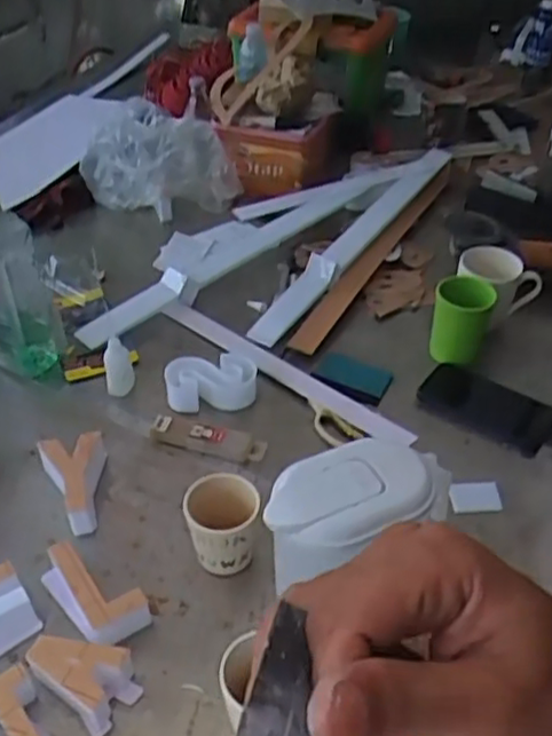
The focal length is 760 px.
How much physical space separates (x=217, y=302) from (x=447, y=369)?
1.239 ft

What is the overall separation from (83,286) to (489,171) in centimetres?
74.6

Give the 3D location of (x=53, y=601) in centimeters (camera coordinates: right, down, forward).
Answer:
(-22.6, 23.7, 75.7)

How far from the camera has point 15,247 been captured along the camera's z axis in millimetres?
949

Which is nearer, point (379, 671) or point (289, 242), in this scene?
point (379, 671)

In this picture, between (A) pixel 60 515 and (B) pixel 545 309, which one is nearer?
(A) pixel 60 515

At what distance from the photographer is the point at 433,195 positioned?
4.295 feet

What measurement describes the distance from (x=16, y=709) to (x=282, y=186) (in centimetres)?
109.4

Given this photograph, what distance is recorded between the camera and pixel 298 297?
110.1cm

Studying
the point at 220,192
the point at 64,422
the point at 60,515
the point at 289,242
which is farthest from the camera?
the point at 220,192

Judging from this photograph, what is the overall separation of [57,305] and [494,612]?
3.467 ft

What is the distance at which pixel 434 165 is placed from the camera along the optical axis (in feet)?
4.548

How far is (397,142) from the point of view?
1516 mm

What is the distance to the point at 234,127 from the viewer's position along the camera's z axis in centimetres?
141.1

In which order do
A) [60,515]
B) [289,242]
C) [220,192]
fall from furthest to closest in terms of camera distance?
[220,192]
[289,242]
[60,515]

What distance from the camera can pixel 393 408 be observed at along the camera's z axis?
95.2 centimetres

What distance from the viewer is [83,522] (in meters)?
0.818

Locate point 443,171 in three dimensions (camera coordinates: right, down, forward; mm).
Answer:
(301, -352, 1374)

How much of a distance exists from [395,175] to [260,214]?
263mm

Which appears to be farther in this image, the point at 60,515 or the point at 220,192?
the point at 220,192

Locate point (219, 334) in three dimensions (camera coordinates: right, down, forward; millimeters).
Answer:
(-81, -47, 1090)

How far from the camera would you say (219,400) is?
3.210ft

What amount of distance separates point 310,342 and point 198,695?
50.0 cm
